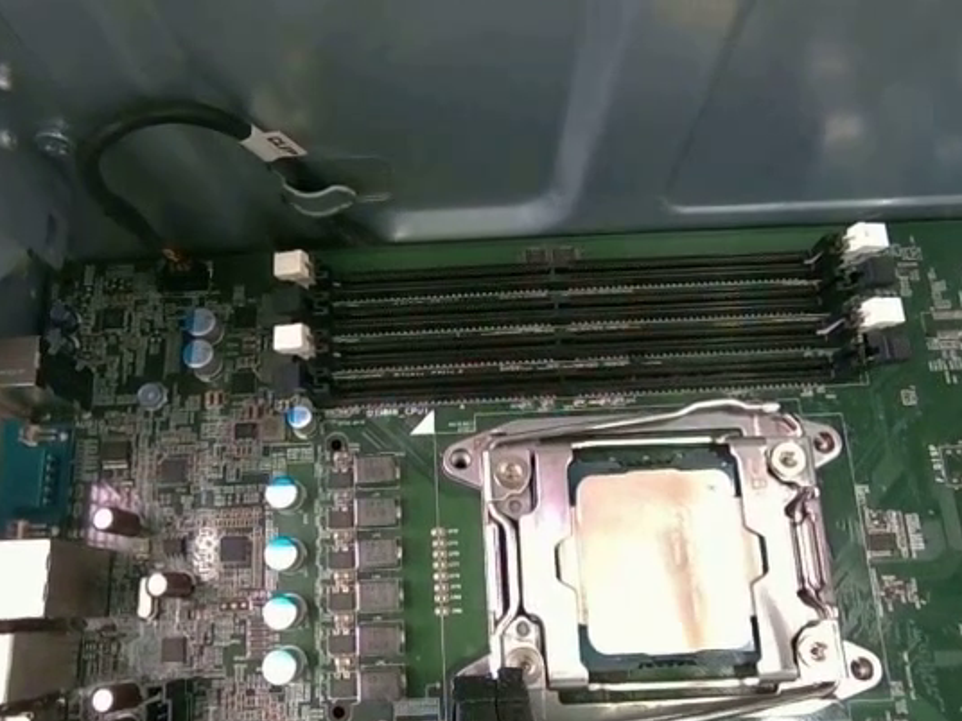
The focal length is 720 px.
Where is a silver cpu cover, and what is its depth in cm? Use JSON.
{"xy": [645, 560], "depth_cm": 17.0}
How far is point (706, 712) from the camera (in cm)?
16.7
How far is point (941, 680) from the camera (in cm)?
16.9
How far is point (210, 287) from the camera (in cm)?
19.8
